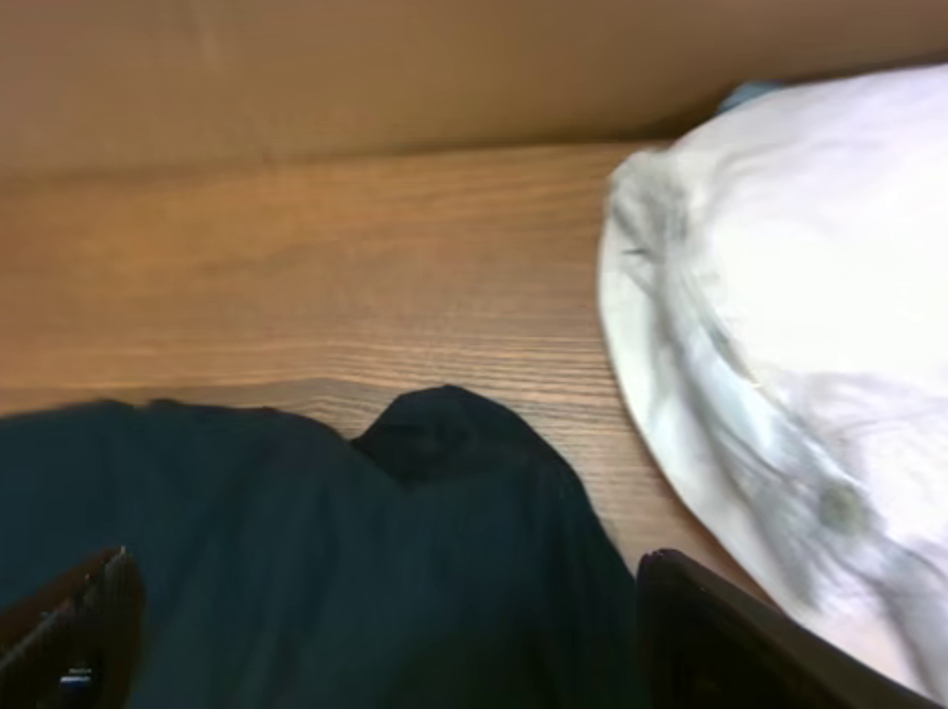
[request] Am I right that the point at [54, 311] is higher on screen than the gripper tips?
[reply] Yes.
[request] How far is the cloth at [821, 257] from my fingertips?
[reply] 24.8 centimeters.
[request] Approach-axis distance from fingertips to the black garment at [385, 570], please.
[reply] 18.2 centimeters.
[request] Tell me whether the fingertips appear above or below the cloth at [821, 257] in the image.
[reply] Below.
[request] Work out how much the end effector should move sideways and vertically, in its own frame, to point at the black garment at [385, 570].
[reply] Left by 0.2 centimeters, then down by 17.1 centimeters.
